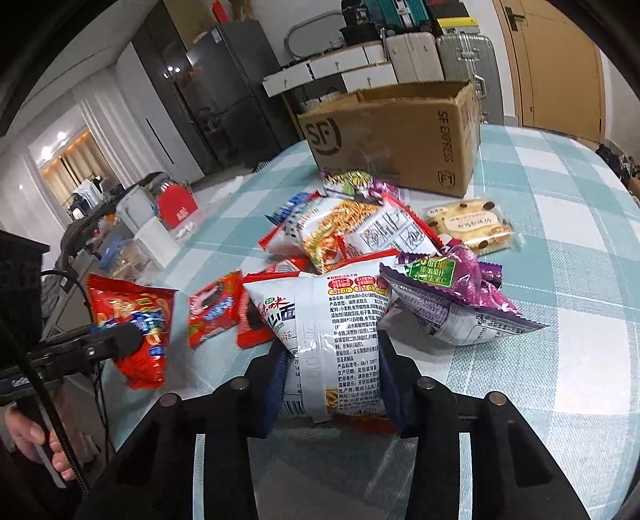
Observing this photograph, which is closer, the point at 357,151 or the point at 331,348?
the point at 331,348

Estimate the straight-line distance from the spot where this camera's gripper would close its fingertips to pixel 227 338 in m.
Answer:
0.137

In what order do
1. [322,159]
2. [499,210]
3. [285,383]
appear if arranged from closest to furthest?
[285,383], [499,210], [322,159]

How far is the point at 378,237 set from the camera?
0.556 feet

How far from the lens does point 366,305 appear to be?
0.382 ft

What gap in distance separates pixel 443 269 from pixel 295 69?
6.843ft

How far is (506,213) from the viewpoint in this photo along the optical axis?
8.06 inches

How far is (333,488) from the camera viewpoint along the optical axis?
111 millimetres

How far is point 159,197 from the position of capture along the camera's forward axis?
0.727m

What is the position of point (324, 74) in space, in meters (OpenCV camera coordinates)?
(-0.051, -1.523, 1.374)

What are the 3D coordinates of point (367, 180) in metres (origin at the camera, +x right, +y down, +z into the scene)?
(0.040, -0.109, 0.261)

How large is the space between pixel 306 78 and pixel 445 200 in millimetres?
1913

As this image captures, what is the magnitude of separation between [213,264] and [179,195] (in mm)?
685

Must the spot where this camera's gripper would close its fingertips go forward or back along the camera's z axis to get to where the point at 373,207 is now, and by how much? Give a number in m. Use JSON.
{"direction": "forward", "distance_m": 0.082}

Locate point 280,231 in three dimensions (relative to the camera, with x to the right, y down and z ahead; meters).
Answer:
(-0.050, -0.045, 0.233)

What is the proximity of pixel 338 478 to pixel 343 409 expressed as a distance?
0.220ft

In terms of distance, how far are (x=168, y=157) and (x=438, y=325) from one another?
3.947 metres

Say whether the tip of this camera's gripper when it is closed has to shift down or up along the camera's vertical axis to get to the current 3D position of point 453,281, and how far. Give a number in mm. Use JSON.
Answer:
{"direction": "up", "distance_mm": 35}

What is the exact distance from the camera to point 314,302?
0.116m

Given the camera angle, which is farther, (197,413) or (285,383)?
(285,383)

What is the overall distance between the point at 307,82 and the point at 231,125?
3.451 ft

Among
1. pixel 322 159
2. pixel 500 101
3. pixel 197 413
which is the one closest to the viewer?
pixel 197 413

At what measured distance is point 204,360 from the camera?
0.692 feet

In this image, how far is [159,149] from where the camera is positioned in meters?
2.573

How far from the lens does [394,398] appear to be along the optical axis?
0.247 ft

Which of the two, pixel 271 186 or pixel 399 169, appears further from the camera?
pixel 271 186

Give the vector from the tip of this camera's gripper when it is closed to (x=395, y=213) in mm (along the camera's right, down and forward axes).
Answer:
(46, -83, 42)
